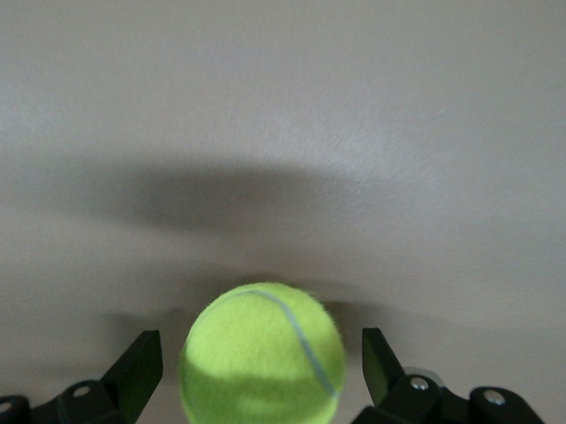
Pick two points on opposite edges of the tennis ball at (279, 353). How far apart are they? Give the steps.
True span ≈ 6.9 cm
Endpoints: (181, 353), (344, 353)
Span in the image = 344 − 181 = 163 px
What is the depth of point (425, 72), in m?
0.162
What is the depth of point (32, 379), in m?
0.174
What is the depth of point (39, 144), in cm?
16.2
